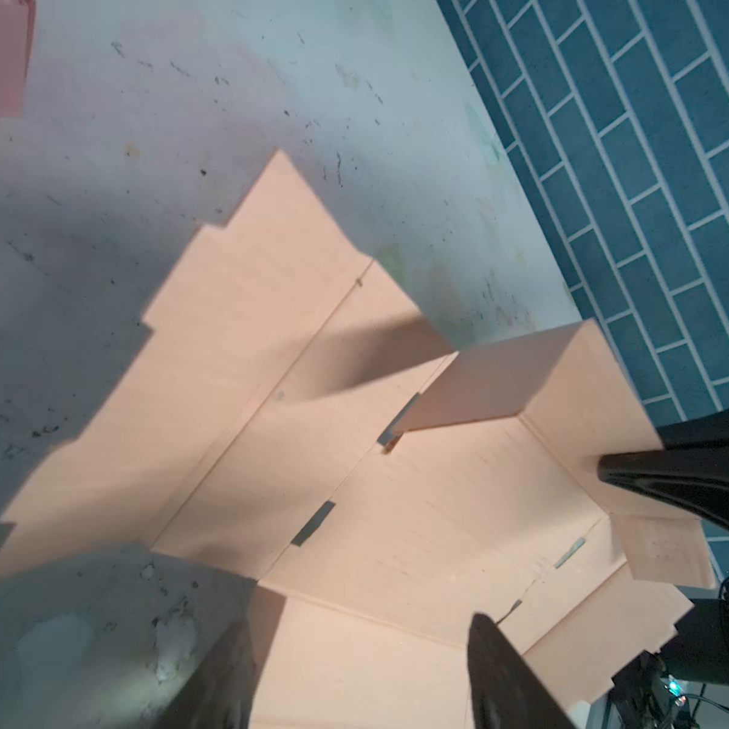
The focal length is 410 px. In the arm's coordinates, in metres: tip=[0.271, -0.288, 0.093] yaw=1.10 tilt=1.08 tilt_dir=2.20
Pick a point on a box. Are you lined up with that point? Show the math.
Box: at (326, 457)
Where the gripper would land, going straight down: (204, 625)
Offset right in the picture: about 0.003 m
Offset up in the picture: about 0.044 m
Picture right, in the arm's axes = (cos(yaw), sin(yaw)) = (cos(1.10), sin(1.10)) = (0.454, 0.891)
Picture up, in the arm's axes = (-sin(yaw), cos(yaw)) = (-0.891, 0.454)
Move = offset right * picture right + offset up * picture up = 0.003 * (0.454, 0.891) + 0.044 * (-0.891, 0.454) = (-0.038, 0.023) m
New position = tip + move = (0.271, -0.288) + (-0.038, 0.023) = (0.233, -0.265) m
Distance to move = sqrt((-0.038)^2 + 0.023^2) = 0.044 m
Lined up (within 0.02 m)? 0.044 >= 0.02, so no
